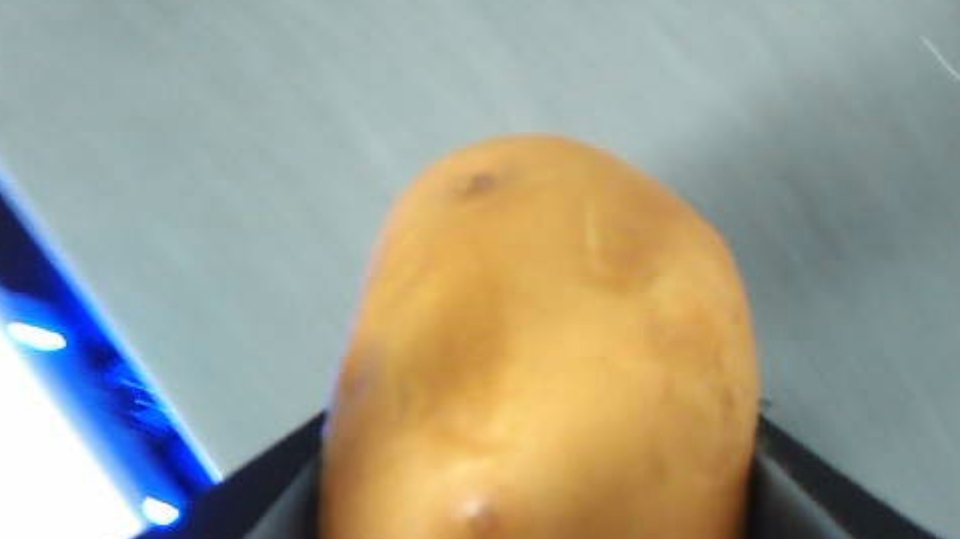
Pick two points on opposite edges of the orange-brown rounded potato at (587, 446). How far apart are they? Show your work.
True size ~ 4.9 cm
Endpoints: (327, 429), (750, 458)
Apparent size = sqrt((750 - 327)**2 + (458 - 429)**2) = 424 px
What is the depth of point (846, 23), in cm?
39.5
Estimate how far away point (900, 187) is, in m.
0.402
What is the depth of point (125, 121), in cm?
32.9
